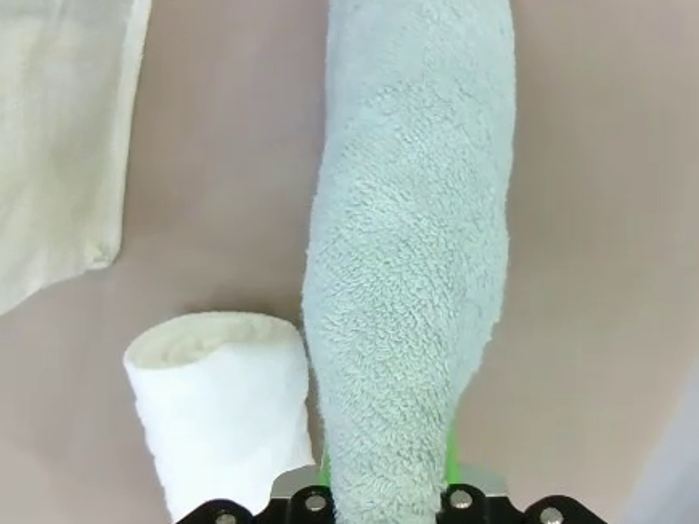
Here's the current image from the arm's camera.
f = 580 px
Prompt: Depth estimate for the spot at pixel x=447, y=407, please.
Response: It's about 0.115 m away.

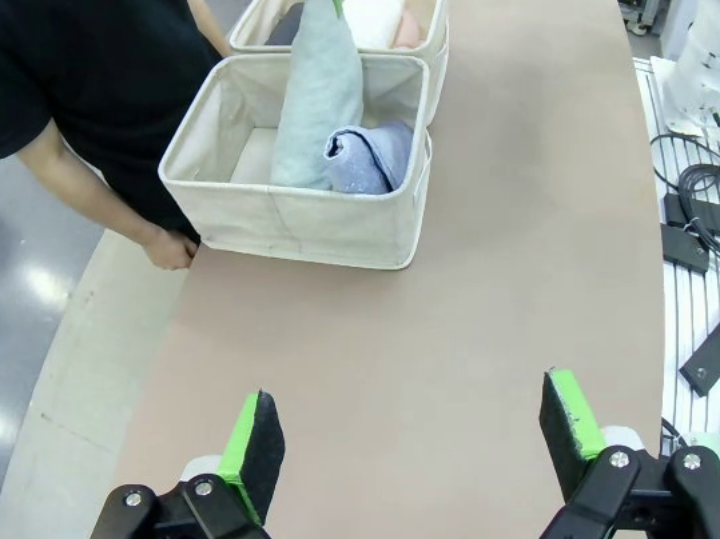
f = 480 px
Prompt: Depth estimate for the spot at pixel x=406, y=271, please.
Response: It's about 0.570 m away.

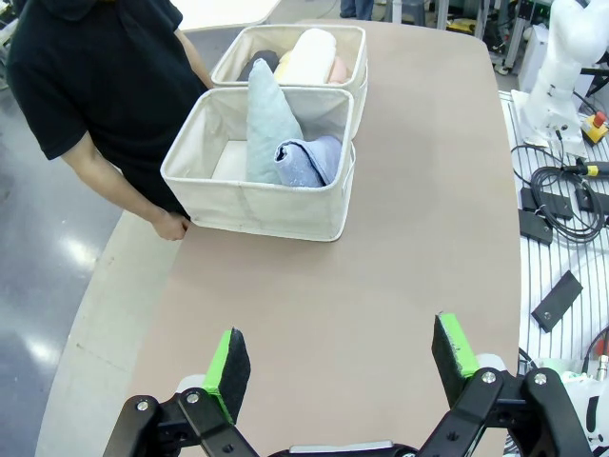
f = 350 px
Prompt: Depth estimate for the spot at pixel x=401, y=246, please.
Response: It's about 0.552 m away.

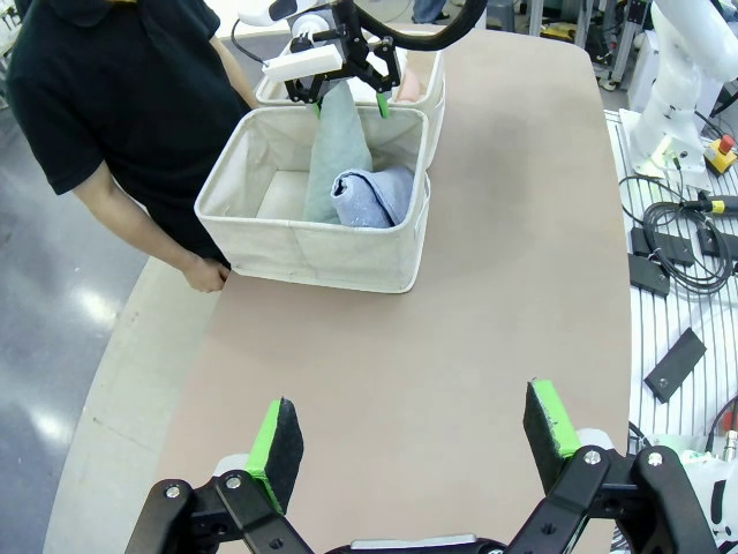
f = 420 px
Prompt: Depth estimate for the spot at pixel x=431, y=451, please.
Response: It's about 0.466 m away.

